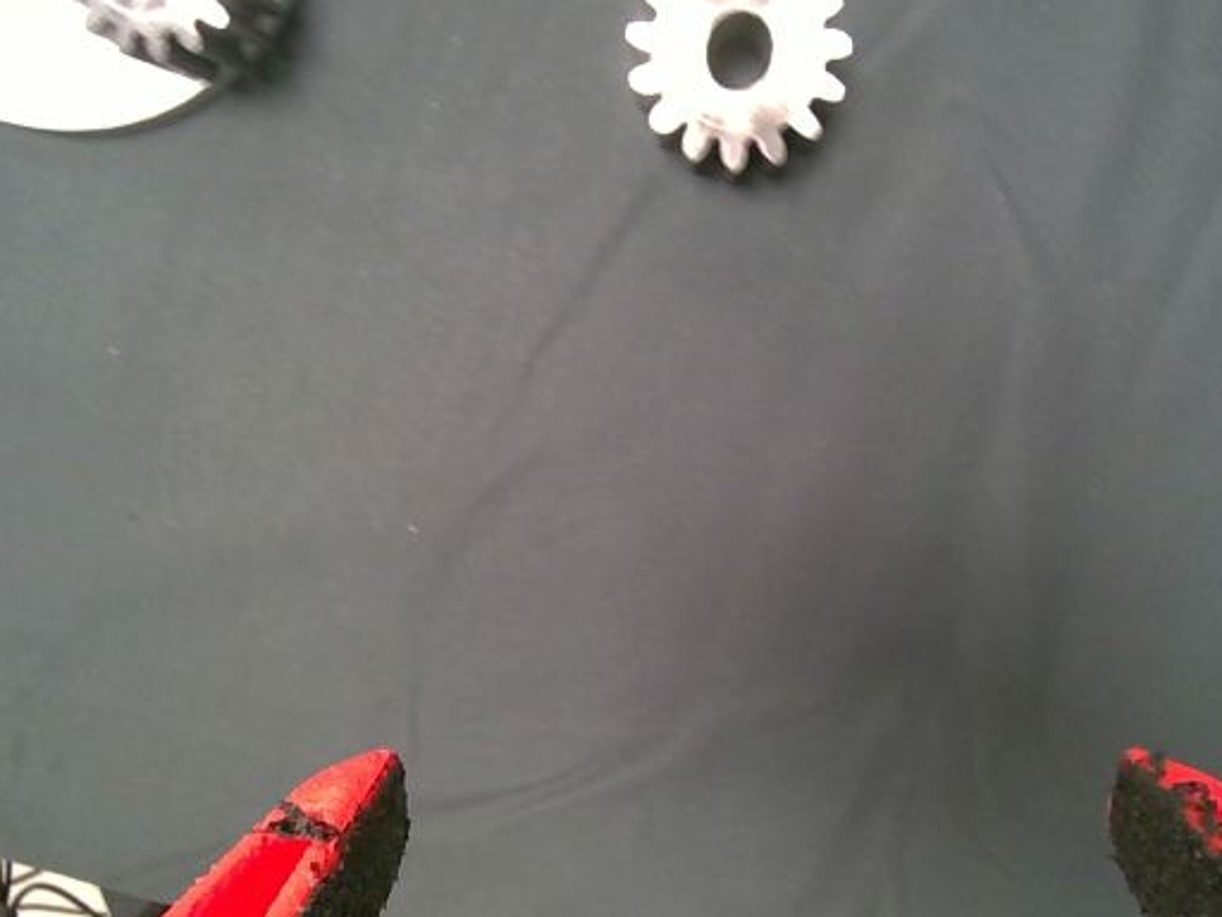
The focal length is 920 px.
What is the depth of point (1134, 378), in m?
0.254
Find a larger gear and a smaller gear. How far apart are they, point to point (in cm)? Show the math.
Larger gear: pixel (781, 10), depth ≈ 20.5 cm
Smaller gear: pixel (199, 25), depth ≈ 20.6 cm
Gap in the image plane ≈ 13.2 cm
Depth gap = 20.6 − 20.5 = 0.1 cm
Total distance = √(gap in the image plane² + depth gap²) = √(13.2² + 0.1²) = 13.2 cm
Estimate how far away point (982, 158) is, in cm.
23.9
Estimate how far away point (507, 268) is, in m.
0.248
